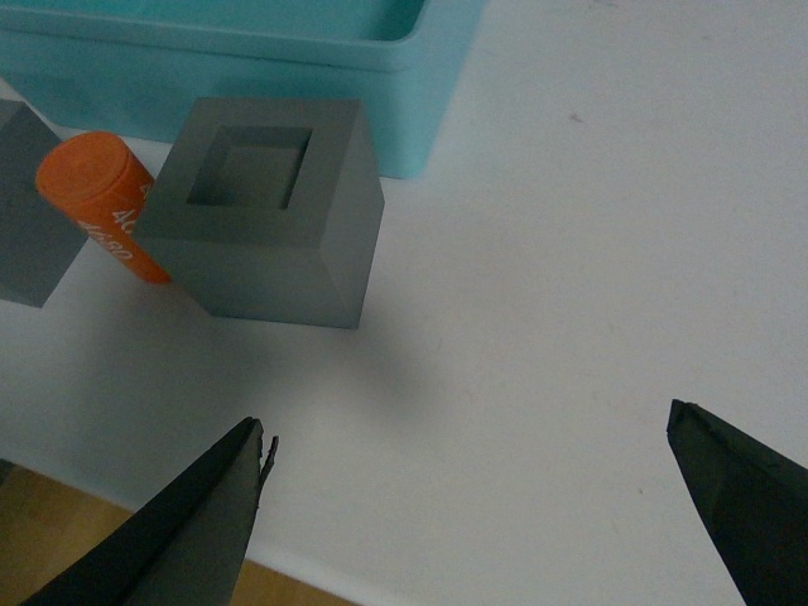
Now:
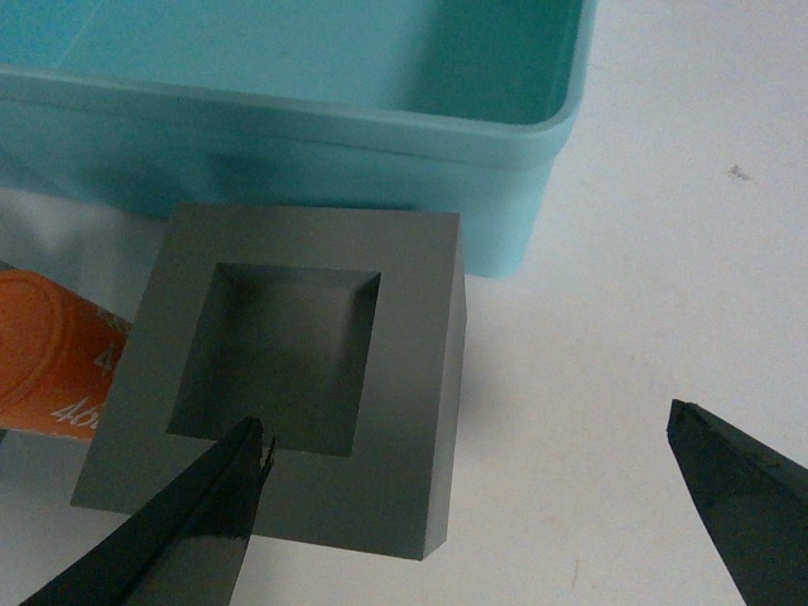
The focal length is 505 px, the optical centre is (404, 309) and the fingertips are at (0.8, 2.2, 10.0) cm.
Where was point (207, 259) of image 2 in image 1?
[213, 124]
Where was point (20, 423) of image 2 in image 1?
[92, 220]
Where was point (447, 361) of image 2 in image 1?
[345, 179]
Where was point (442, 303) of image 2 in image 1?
[344, 146]
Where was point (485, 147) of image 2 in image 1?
[369, 55]
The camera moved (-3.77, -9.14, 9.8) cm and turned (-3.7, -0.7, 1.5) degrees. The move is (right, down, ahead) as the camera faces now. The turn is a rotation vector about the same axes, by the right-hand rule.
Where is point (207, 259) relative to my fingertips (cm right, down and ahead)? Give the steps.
Match in image 1: (213, 124)
Lens distortion: small
Corrected for the turn = (213, 124) rotated by (3.7, 0.7, -1.5) degrees = (210, 92)
Disparity in y = 92 - 259 = -167 px
Pixels from centre = 92 - 309 = -217 px
Depth = (focal length * move down - pixels from centre * move ahead) / disparity = (505 * (-9.14) - (-217) * 9.8) / (-167) = (-4615.7 - (-2126.6)) / (-167) = -2489.1 / (-167) = 14.9 cm
Right of the camera = (x - centre x) * depth / focal length = (207 - 404) * 14.9 / 505 = -5.8 cm
Down from the camera = (y - centre y) * depth / focal length = (259 - 309) * 14.9 / 505 = -1.5 cm
Offset = (right, down, depth) - fingertips = (-5.8, -1.5, 14.9) - (0.8, 2.2, 10.0) = (-6.6, -3.7, 4.9) cm
Between the fingers? no
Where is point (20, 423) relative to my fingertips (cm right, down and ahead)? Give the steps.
Match in image 1: (92, 220)
Lens distortion: small
Corrected for the turn = (92, 220) rotated by (3.7, 0.7, -1.5) degrees = (94, 195)
Disparity in y = 195 - 423 = -228 px
Pixels from centre = 195 - 309 = -114 px
Depth = (focal length * move down - pixels from centre * move ahead) / disparity = (505 * (-9.14) - (-114) * 9.8) / (-228) = (-4615.7 - (-1117.2)) / (-228) = -3498.5 / (-228) = 15.3 cm
Right of the camera: about -11.8 cm
Down from the camera: about 3.5 cm
Offset = (right, down, depth) - fingertips = (-11.8, 3.5, 15.3) - (0.8, 2.2, 10.0) = (-12.6, 1.3, 5.3) cm
Between the fingers? no
